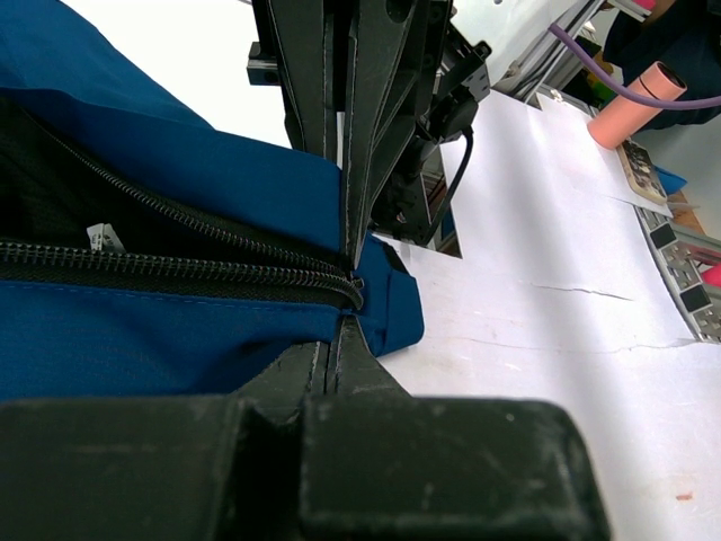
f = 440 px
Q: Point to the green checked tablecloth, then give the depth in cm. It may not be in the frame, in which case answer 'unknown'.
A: unknown
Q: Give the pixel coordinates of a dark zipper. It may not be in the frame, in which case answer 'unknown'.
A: (x=168, y=264)
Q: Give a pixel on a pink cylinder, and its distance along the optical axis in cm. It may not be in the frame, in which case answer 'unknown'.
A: (x=616, y=123), 75.6 cm
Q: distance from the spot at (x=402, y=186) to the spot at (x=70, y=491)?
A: 45.3 cm
